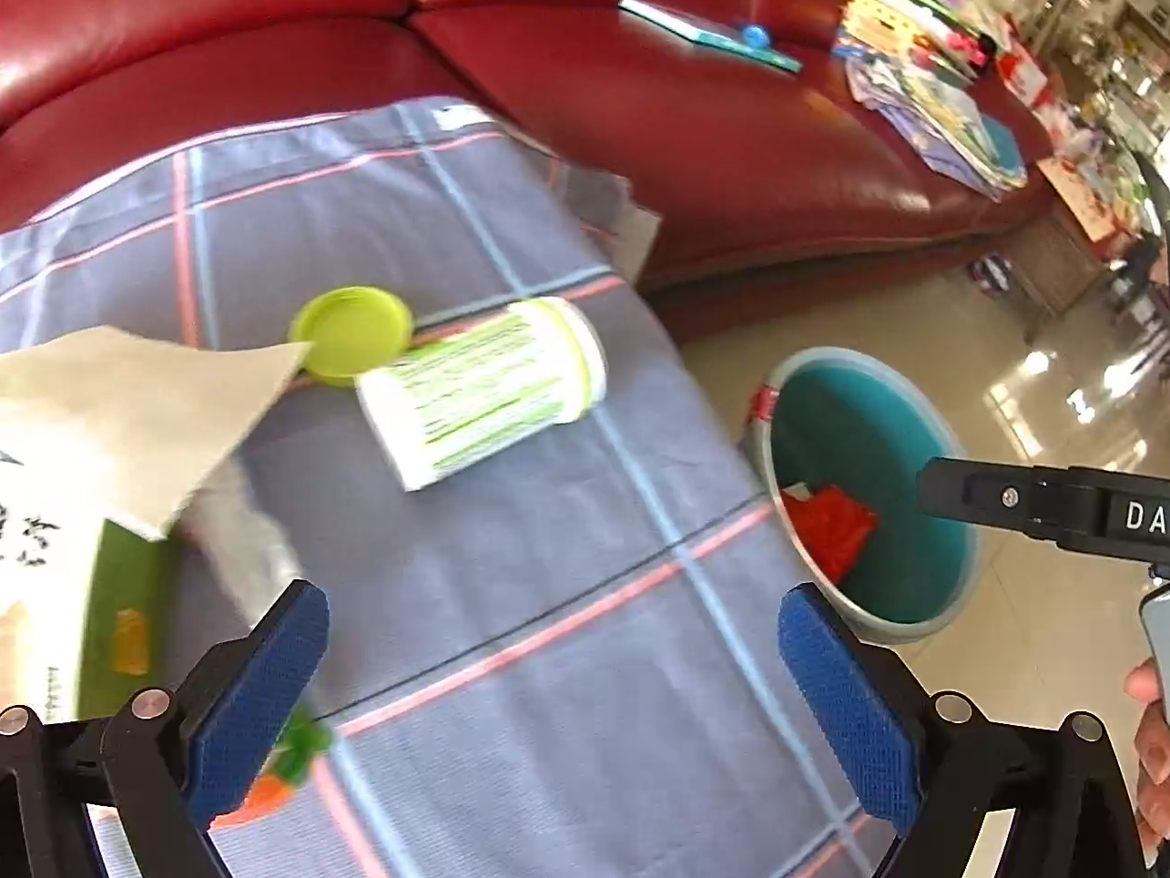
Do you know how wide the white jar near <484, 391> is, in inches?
~2.0 in
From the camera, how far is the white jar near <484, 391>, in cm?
~20.3 cm
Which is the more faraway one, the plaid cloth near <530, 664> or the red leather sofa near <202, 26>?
The red leather sofa
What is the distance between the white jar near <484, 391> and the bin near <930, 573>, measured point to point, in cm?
~40.3 cm
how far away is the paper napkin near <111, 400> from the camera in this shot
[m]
~0.166 m
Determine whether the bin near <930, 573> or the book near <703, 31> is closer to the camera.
The bin
